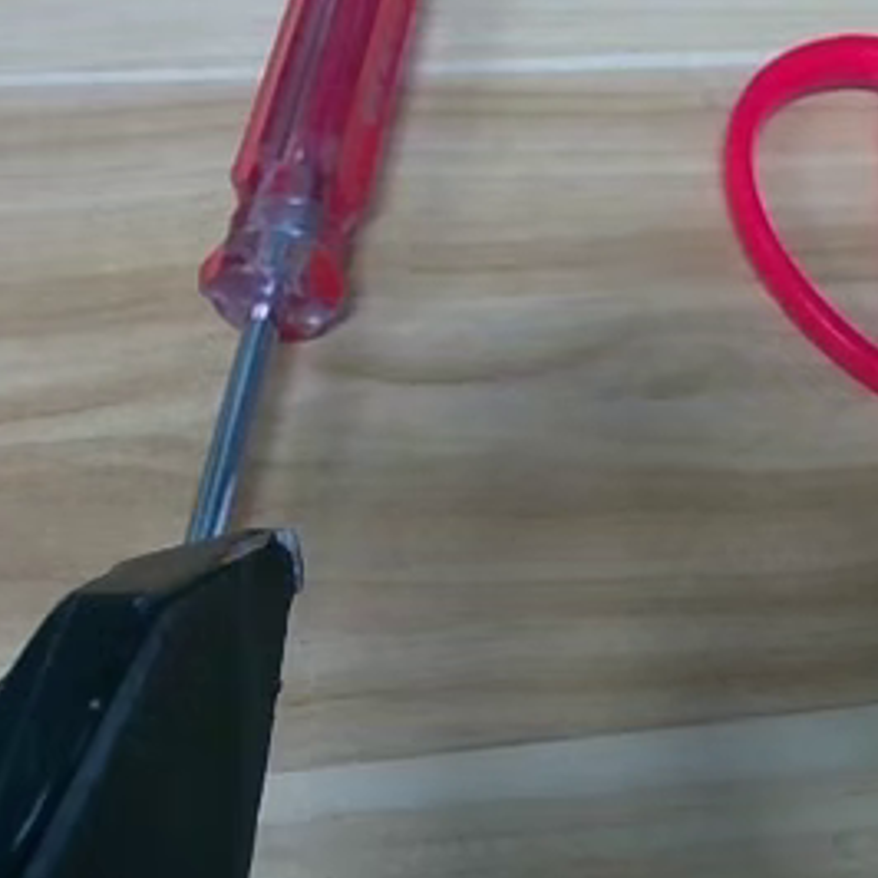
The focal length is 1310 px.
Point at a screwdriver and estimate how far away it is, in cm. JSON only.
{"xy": [321, 110], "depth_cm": 21.8}
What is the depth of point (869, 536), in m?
0.209
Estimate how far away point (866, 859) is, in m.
0.183
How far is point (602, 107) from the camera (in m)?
0.250
